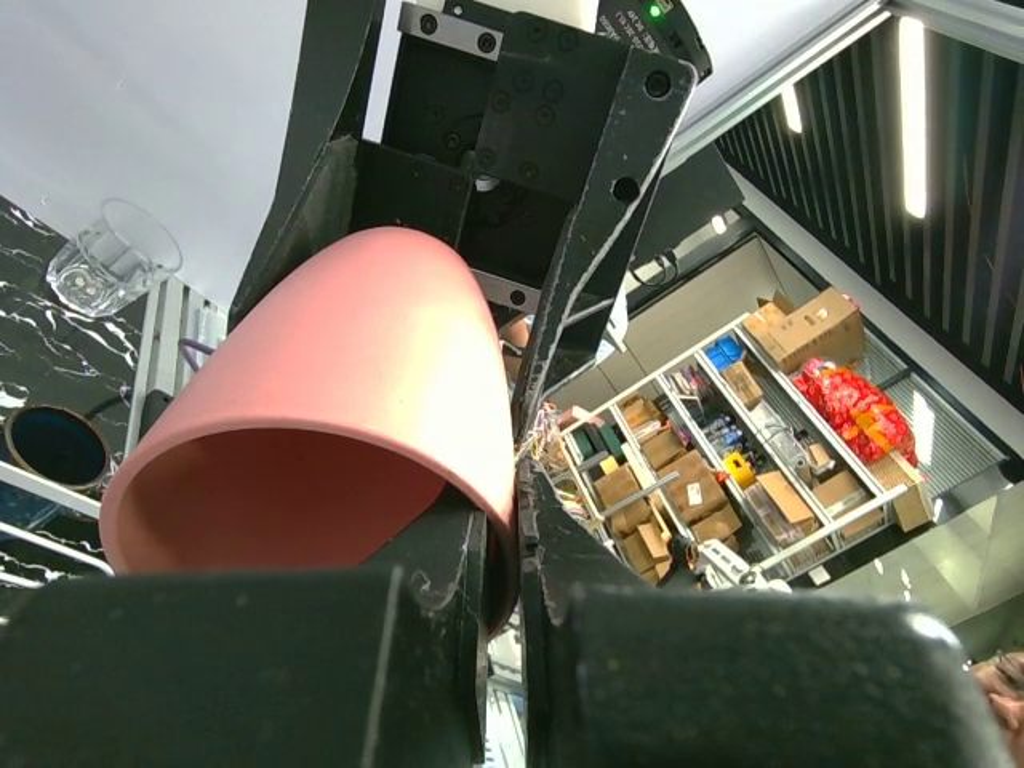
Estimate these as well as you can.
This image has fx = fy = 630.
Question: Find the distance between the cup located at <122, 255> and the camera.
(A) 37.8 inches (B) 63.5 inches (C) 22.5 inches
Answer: C

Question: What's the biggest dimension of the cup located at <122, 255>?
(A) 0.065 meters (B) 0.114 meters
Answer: B

